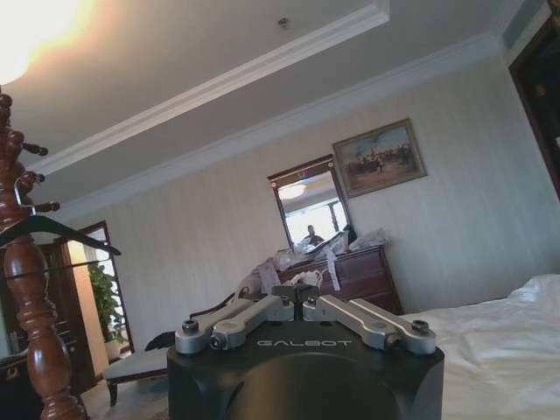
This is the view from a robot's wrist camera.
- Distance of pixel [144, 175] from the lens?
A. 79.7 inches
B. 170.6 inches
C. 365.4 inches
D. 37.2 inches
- B.
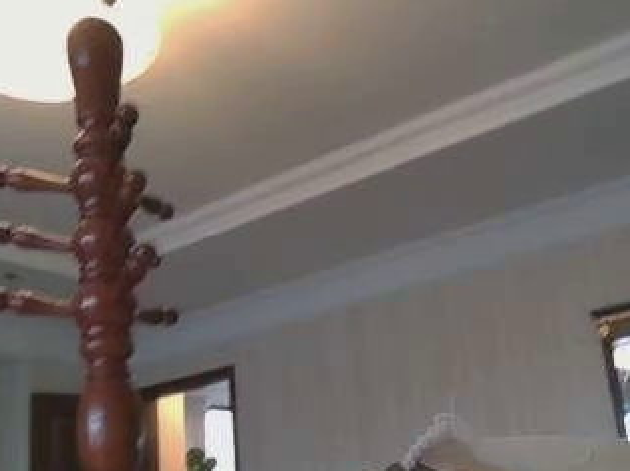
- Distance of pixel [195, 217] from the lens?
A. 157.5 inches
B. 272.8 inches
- A.
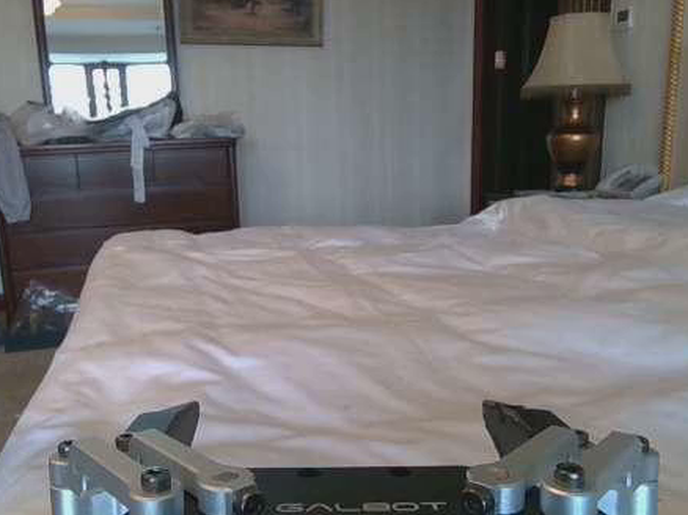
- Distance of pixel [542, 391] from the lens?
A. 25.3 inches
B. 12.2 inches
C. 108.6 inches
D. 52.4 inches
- A.
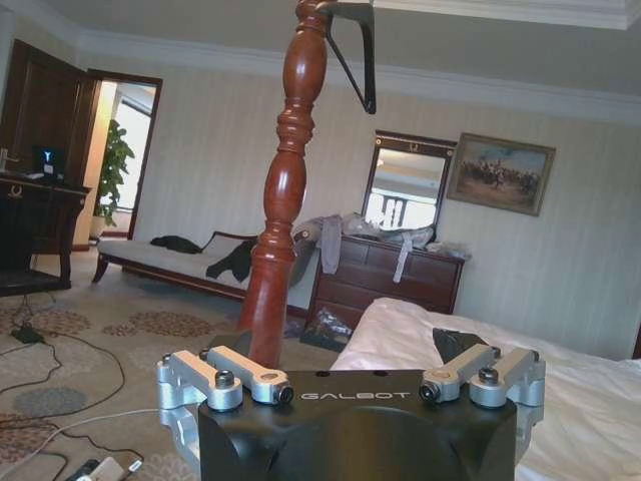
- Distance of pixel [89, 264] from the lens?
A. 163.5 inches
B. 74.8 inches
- A.
